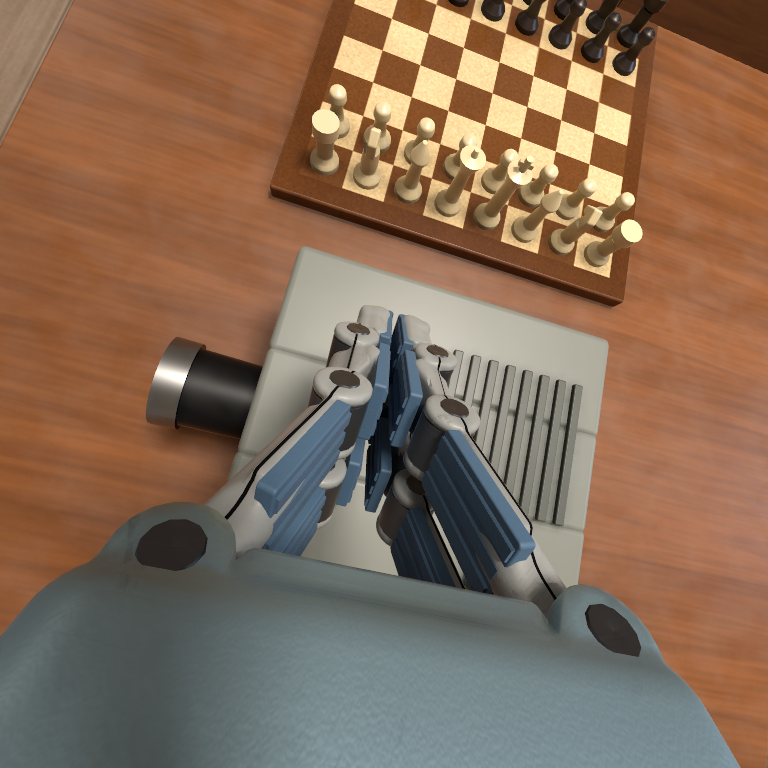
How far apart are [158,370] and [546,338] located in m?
0.242

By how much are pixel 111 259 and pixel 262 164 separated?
0.157m

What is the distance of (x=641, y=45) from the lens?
400mm

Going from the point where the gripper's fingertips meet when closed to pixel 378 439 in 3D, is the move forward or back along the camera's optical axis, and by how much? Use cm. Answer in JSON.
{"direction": "back", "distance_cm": 2.0}

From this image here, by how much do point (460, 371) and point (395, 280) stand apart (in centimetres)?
7.1

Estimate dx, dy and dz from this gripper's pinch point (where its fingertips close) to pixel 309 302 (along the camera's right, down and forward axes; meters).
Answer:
(-0.043, -0.049, 0.080)

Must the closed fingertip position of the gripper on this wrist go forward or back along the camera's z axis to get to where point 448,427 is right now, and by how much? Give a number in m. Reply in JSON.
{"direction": "back", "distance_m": 0.057}

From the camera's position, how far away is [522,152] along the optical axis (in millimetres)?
387

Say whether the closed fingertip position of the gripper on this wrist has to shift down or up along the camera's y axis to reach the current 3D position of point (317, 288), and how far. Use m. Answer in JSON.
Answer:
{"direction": "up", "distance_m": 0.058}

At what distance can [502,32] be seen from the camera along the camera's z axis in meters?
0.406

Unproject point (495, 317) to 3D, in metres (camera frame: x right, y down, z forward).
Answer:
(0.073, -0.044, 0.249)

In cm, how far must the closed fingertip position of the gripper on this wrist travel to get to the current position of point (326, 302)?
10.1

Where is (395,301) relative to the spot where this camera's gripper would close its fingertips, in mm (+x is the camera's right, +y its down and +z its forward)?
(9, -51, 90)

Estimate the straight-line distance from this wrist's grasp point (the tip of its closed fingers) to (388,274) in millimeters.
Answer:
115

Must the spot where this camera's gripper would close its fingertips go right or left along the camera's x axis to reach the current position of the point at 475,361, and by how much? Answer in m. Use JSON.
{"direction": "right", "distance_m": 0.059}

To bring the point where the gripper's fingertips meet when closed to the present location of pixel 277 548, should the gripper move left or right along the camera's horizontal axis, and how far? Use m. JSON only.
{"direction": "left", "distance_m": 0.021}

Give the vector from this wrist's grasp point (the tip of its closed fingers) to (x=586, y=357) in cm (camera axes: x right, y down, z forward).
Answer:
(13.9, -1.7, 10.8)

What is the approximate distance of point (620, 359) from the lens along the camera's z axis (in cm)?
39.0

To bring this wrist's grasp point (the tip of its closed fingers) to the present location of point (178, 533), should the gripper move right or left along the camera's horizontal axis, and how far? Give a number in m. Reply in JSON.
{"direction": "left", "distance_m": 0.024}

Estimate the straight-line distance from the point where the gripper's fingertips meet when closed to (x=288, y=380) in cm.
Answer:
8.9
